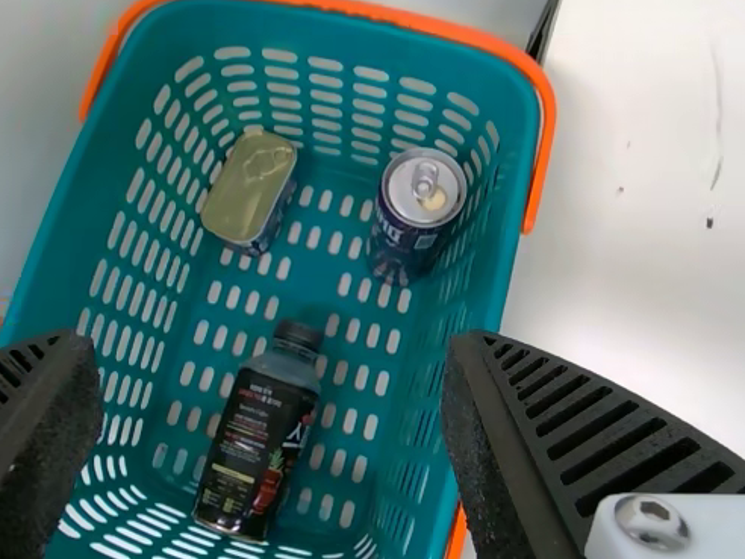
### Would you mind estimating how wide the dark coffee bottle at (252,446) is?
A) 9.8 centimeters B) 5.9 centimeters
B) 5.9 centimeters

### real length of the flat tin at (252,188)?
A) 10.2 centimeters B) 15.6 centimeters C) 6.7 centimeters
A) 10.2 centimeters

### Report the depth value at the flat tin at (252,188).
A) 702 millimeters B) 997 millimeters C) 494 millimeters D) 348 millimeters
C) 494 millimeters

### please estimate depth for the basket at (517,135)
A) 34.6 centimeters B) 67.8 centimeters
A) 34.6 centimeters

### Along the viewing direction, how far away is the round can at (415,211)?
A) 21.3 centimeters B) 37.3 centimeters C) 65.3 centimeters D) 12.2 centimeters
B) 37.3 centimeters

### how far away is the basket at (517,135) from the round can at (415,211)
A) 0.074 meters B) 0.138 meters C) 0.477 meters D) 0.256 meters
A) 0.074 meters

